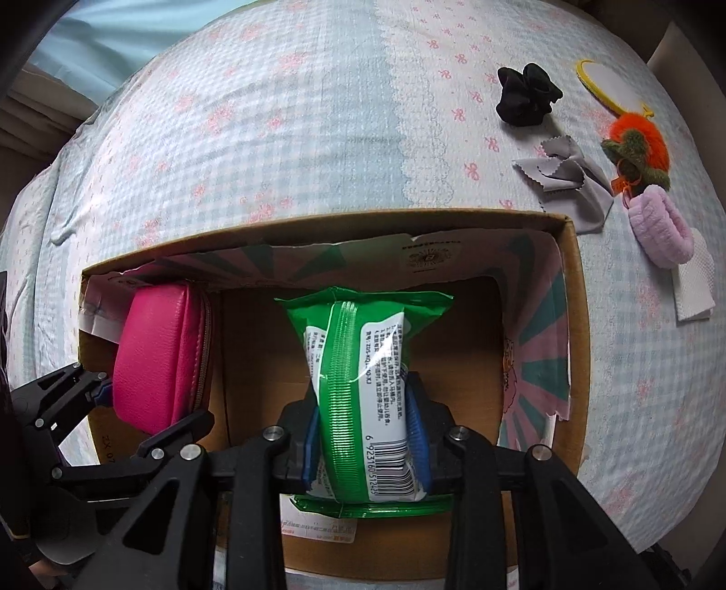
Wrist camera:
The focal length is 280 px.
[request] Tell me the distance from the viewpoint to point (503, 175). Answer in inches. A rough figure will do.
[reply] 7 inches
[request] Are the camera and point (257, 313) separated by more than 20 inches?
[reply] no
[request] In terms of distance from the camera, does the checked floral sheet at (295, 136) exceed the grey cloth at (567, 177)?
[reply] yes
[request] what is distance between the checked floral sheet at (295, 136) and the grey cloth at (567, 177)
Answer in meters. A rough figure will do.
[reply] 0.24 meters
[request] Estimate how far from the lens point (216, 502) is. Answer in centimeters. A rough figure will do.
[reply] 6 centimeters
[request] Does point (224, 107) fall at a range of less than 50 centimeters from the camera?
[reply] yes
